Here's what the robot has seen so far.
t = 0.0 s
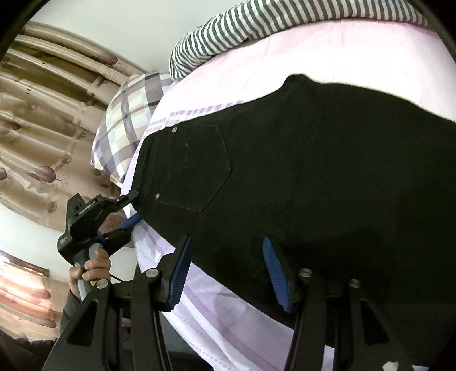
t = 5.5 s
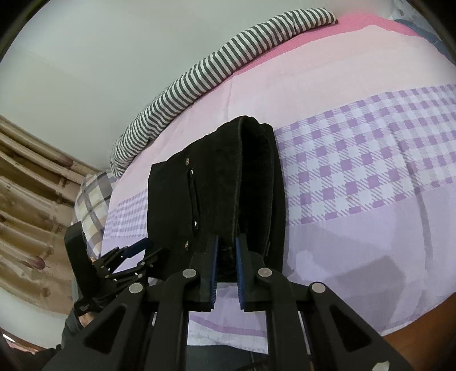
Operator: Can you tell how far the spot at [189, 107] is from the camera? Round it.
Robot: That's 48 cm.
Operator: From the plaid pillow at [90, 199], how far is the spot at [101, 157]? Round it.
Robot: 34 cm or so.
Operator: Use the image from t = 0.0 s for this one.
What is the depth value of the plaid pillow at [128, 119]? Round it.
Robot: Estimated at 56 cm.
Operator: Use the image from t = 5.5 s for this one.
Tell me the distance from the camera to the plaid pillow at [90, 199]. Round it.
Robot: 73 cm or so.
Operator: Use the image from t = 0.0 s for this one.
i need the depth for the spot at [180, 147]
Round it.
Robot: Its depth is about 25 cm.
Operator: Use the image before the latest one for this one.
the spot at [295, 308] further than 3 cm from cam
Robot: Yes.
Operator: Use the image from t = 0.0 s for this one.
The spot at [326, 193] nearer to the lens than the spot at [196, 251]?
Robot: Yes.
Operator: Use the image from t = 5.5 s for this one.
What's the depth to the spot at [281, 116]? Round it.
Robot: Maybe 24 cm.
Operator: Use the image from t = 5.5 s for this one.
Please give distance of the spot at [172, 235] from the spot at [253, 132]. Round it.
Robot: It comes to 18 cm.
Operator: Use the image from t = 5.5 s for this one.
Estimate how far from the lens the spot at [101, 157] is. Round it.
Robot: I'd say 91 cm.
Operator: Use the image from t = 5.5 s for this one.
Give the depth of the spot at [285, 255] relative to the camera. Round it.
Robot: About 17 cm from the camera.
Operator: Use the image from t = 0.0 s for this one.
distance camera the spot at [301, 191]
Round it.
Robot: I'd say 14 cm.
